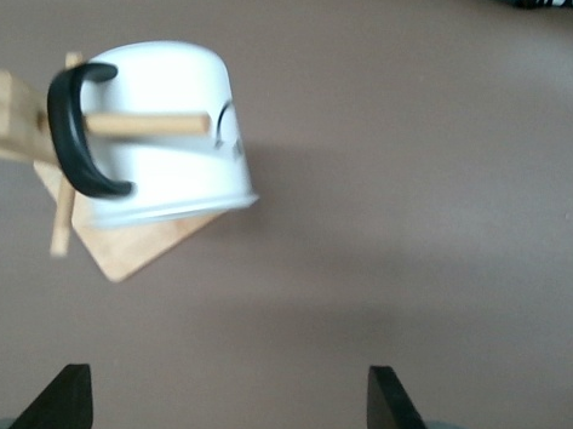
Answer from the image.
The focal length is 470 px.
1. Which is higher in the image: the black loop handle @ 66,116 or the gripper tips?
In the image, the black loop handle @ 66,116 appears higher than the gripper tips.
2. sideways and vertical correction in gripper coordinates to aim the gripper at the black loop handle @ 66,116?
Go 7 centimetres left and 10 centimetres up.
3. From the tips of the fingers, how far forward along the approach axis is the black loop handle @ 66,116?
Something like 4 centimetres.
